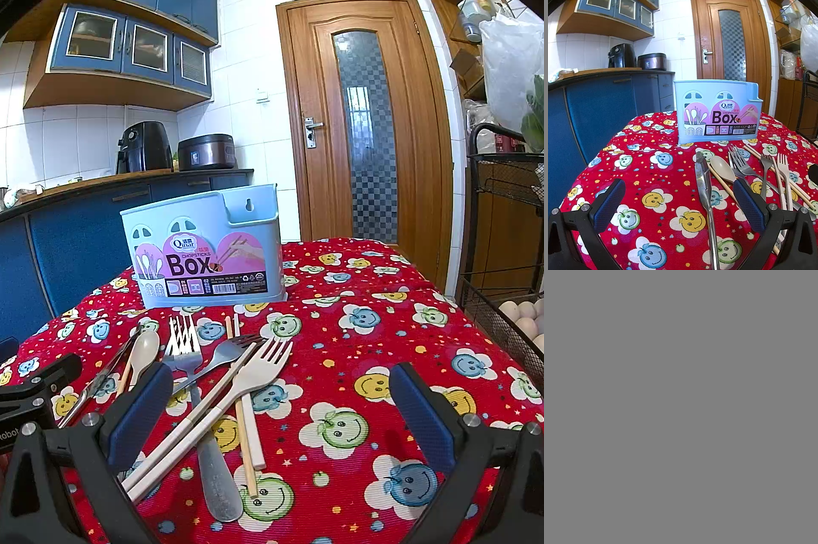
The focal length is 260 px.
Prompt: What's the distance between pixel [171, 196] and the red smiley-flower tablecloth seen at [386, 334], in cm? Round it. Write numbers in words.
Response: Ninety-four centimetres.

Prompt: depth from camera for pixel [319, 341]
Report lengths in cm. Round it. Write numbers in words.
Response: Twenty-two centimetres.

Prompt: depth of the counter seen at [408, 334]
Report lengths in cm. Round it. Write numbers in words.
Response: Twenty centimetres.

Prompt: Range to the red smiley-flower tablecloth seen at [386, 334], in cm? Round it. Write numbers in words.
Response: Twenty-one centimetres.

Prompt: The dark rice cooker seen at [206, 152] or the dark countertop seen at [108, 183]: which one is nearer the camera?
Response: The dark countertop.

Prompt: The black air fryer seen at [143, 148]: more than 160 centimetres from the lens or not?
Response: No.

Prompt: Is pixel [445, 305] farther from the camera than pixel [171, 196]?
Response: No.

